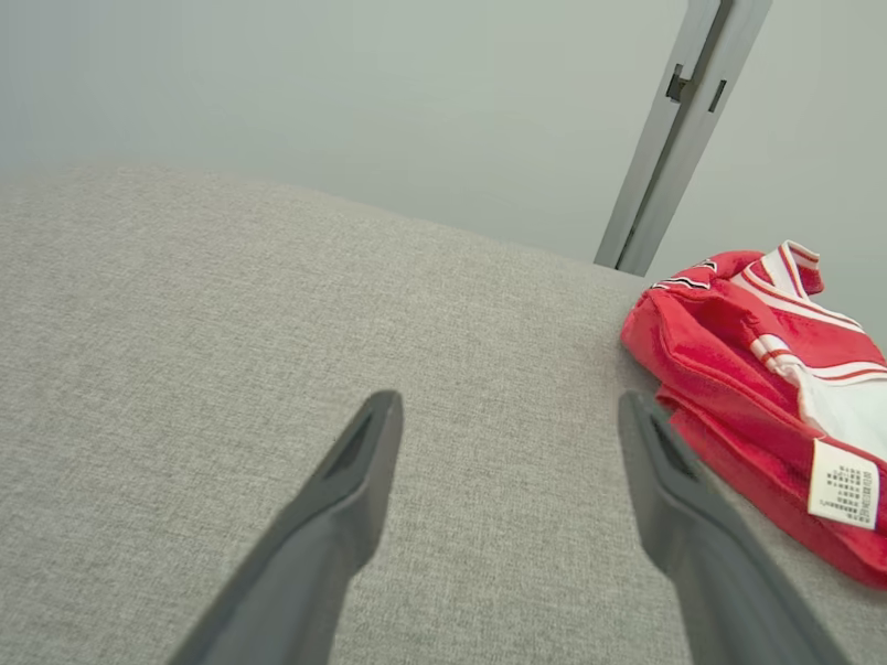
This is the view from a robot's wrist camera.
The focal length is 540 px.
For someone behind the camera facing the same way, is the garment near column 786, row 395 on their right-hand side? yes
If you stood behind the camera looking the way it points, which hand would be on the side of the garment near column 786, row 395: left or right? right
